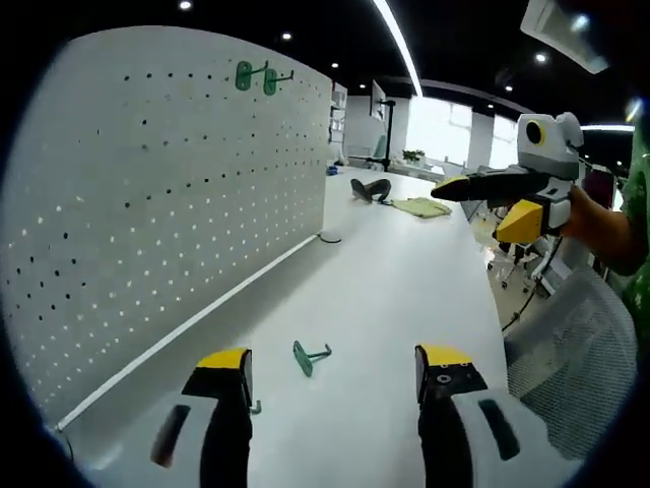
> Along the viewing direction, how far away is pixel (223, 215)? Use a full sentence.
Seen from the camera, pixel (223, 215) lies at a depth of 254 millimetres.
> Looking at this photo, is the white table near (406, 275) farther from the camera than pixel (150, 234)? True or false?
True
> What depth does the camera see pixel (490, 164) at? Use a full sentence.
The camera is separated from pixel (490, 164) by 4004 millimetres.
